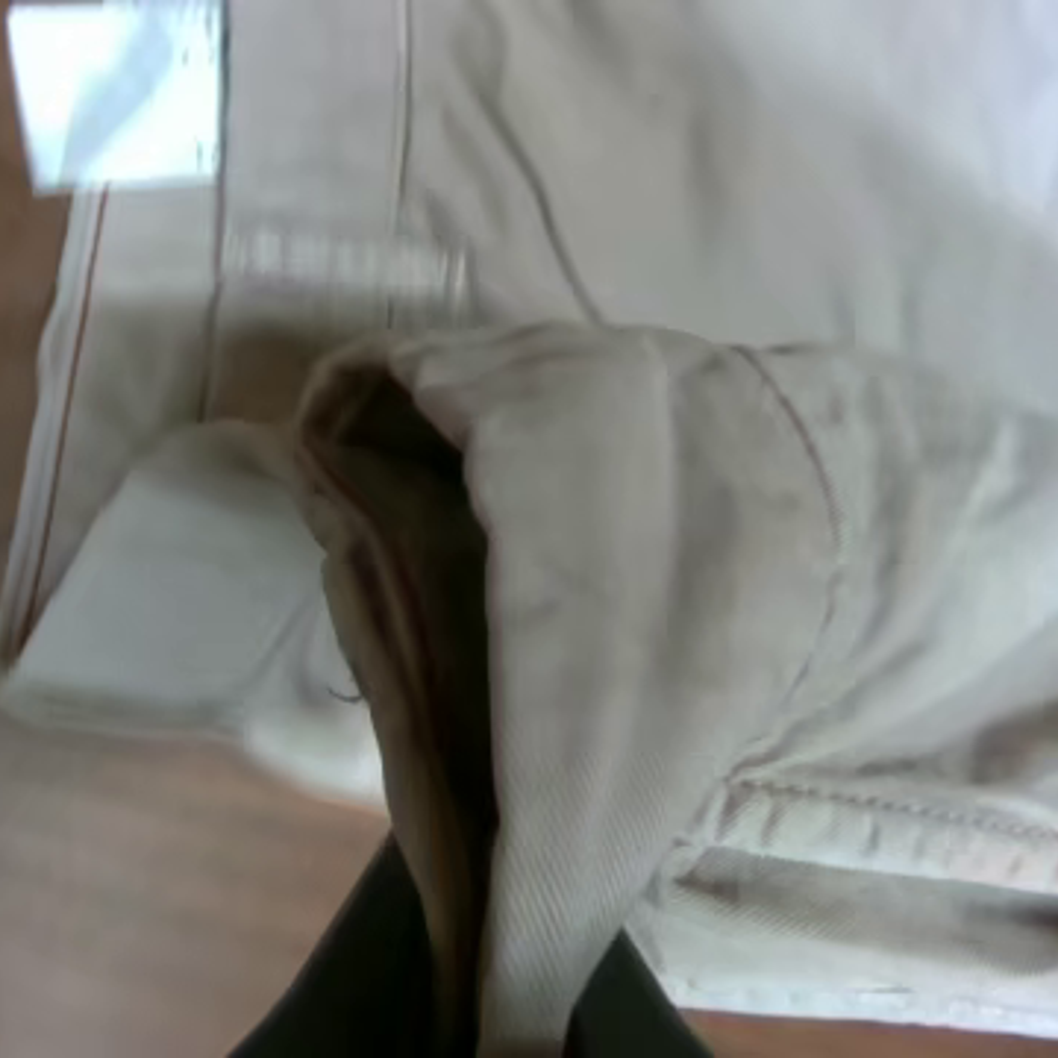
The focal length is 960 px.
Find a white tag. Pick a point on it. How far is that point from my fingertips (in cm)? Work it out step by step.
Where the fingertips would meet: pixel (472, 869), depth ≈ 9.5 cm
White tag: pixel (116, 60), depth ≈ 20.1 cm
Forward = object depth - fingertip depth = 20.1 - 9.5 = 10.6 cm
Right of the fingertips ≈ -7.7 cm
Down from the fingertips ≈ -13.4 cm
Straight-line distance = √(forward² + right² + down²) = √(10.6² + (-7.7)² + (-13.4)²) = 18.7 cm
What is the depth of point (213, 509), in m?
0.221
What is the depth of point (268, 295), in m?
0.221
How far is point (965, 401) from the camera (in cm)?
29.2
